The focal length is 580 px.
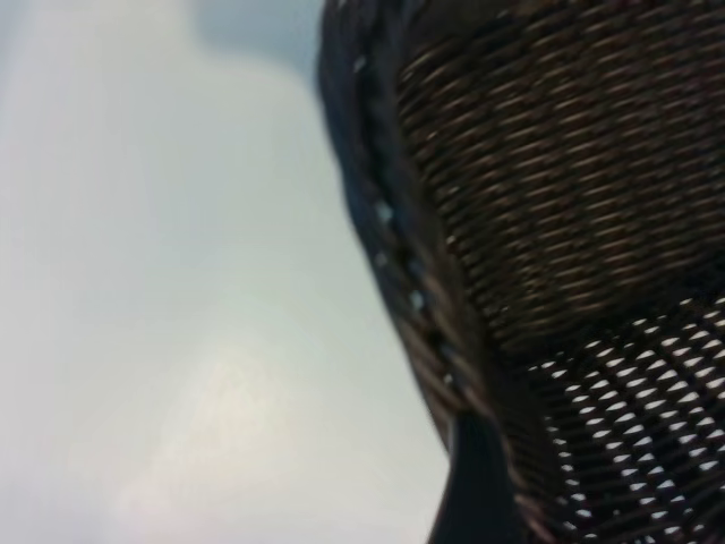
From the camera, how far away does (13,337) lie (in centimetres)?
20.9

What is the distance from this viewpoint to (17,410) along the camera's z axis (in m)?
0.218

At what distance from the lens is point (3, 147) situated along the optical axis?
0.625 ft

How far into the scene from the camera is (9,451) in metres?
0.222
